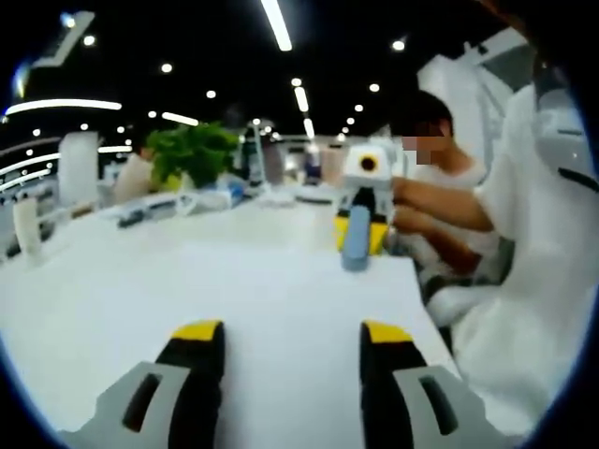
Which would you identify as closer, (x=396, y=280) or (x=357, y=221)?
(x=396, y=280)

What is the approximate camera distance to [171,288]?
0.158 metres

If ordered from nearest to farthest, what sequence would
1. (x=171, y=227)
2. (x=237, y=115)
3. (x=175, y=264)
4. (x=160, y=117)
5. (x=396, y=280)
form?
(x=396, y=280)
(x=175, y=264)
(x=171, y=227)
(x=237, y=115)
(x=160, y=117)

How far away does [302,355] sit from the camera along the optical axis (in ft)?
0.338

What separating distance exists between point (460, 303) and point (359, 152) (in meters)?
0.318

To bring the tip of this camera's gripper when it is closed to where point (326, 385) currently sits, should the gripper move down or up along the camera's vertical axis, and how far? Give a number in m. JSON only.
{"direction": "down", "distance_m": 0.030}

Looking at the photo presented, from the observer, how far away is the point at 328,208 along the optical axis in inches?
21.25

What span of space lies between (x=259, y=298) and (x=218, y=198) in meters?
0.415

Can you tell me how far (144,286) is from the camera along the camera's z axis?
154 millimetres

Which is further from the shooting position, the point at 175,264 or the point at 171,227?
the point at 171,227

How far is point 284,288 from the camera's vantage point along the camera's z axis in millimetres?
172

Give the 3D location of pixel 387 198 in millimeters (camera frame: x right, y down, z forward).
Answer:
(138, -53, 285)

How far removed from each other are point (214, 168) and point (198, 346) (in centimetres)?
50.3

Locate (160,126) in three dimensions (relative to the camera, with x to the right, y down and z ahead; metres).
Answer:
(-3.910, -3.016, 4.082)

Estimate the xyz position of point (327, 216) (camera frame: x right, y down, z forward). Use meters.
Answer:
(0.065, -0.036, 0.445)

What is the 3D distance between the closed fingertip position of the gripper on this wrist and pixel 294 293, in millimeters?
42

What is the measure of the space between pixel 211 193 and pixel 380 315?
50.2cm

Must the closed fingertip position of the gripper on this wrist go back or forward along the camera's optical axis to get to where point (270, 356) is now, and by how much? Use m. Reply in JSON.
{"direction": "back", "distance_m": 0.023}

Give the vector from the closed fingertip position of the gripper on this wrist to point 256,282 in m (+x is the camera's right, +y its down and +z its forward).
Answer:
(-0.036, -0.004, 0.055)

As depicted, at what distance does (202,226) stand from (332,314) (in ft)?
1.032

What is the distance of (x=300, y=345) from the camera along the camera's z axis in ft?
0.364

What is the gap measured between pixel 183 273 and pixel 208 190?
0.388 meters

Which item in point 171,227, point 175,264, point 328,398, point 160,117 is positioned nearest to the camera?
point 328,398

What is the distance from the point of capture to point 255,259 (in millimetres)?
228

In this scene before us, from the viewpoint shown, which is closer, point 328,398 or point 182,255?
point 328,398

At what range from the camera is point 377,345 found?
81 mm

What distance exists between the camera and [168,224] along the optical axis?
38.5 centimetres
